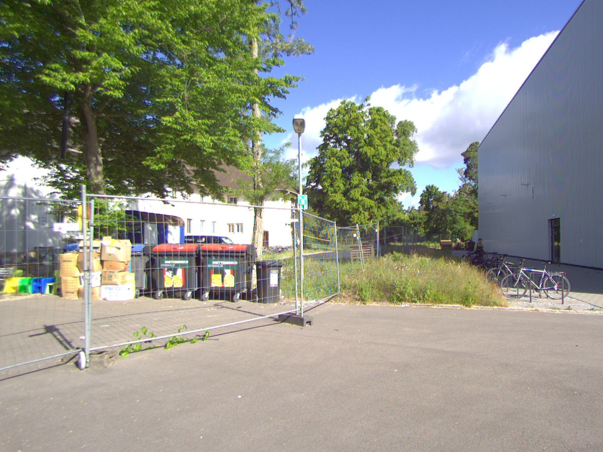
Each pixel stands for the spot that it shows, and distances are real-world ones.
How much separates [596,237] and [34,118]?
79.6ft

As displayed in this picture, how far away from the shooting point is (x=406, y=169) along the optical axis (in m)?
66.1

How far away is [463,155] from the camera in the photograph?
236 feet

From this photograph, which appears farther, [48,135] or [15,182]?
[15,182]

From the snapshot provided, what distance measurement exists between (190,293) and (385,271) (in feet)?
18.0

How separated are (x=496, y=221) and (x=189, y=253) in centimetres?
4072

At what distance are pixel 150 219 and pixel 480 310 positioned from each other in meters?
15.7

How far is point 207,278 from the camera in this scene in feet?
33.4

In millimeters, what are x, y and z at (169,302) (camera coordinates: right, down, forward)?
(-3125, 1743, 9486)

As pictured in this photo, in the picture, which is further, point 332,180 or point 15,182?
point 332,180

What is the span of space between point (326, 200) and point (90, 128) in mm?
36726

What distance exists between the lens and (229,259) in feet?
33.2

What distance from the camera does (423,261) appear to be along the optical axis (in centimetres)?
1240

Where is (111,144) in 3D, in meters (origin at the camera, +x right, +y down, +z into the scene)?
(-6.80, -2.79, 14.48)

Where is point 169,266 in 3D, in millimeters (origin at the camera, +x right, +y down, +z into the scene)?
(-3446, 1029, 10461)

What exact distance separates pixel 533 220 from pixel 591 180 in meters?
9.96

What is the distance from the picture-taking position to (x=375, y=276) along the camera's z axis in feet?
35.0

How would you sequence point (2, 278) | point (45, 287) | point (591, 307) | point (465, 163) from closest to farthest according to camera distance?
point (591, 307) → point (45, 287) → point (2, 278) → point (465, 163)

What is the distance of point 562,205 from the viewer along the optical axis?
2448cm

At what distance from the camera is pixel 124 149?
48.9 ft

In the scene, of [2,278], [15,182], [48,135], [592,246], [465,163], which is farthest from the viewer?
[465,163]

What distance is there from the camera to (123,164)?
1442 cm

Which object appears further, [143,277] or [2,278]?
[2,278]
